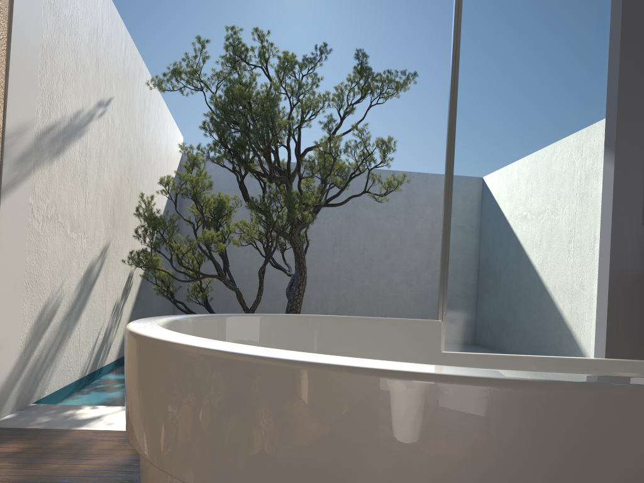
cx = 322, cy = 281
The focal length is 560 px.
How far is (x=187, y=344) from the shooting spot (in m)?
0.53

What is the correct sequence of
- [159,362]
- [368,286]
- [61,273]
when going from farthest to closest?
[368,286]
[61,273]
[159,362]

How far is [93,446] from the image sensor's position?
2.52m

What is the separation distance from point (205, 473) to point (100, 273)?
4416 mm

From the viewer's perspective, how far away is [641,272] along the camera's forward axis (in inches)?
119

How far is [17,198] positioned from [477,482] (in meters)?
3.13

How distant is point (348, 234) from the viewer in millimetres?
8895

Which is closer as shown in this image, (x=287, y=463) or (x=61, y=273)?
(x=287, y=463)

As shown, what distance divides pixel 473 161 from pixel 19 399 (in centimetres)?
286

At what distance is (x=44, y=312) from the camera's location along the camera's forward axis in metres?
3.42

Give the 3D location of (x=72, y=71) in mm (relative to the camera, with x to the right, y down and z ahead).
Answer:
(-1647, -1387, 3664)

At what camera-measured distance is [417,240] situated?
9.02 m

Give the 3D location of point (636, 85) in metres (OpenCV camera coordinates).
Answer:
(1.71, -1.07, 3.02)

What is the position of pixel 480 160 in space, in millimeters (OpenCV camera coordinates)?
(869, -663, 3046)

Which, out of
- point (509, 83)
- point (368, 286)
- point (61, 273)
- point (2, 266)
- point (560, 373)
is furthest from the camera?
point (368, 286)

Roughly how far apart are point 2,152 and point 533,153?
2.78 metres

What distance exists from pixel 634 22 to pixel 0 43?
328 cm

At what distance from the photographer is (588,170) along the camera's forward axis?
312 centimetres

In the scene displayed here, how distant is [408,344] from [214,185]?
7.80 metres

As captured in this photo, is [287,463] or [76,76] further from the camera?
[76,76]

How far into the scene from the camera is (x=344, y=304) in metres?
8.88

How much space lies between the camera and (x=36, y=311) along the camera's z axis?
3299 mm

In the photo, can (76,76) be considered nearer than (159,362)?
No
